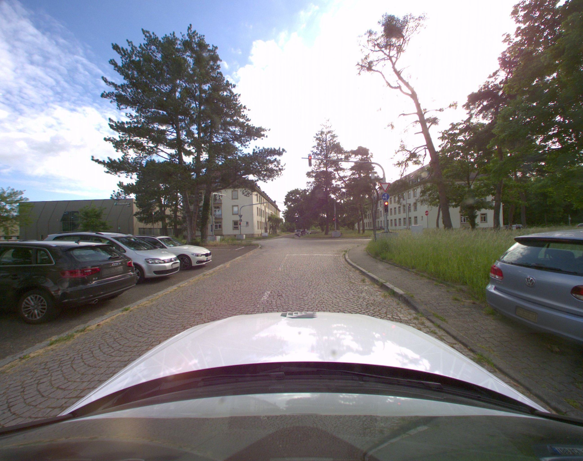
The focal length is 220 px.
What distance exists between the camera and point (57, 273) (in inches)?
155

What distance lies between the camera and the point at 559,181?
15.1 m

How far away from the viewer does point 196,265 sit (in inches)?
368

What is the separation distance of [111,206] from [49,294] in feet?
203

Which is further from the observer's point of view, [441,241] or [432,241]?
[432,241]

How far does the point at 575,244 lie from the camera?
2.46 m

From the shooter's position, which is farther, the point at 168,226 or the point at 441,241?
the point at 168,226

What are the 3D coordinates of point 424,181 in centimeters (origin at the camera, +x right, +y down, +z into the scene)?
(1036, -377, 1758)

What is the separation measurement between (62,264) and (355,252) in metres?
12.4

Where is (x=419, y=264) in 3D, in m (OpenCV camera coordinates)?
(3.92, 1.11, 6.91)

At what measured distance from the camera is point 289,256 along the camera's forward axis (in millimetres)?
12765

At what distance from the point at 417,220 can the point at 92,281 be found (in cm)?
6161

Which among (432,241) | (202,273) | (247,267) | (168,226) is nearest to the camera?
(432,241)

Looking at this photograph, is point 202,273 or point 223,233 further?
point 223,233

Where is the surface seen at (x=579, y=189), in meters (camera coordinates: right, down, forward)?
(19.57, -2.69, 15.04)

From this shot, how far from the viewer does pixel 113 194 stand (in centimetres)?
1837

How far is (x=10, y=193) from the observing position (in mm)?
29137

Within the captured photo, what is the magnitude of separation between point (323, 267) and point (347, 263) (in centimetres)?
164

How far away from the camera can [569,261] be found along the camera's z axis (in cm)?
262

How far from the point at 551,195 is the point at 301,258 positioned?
20119mm

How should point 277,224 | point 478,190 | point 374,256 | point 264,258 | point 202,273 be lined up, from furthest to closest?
point 277,224 > point 478,190 > point 264,258 > point 374,256 > point 202,273

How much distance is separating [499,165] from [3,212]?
179 ft

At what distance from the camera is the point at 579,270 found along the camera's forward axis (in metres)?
2.30
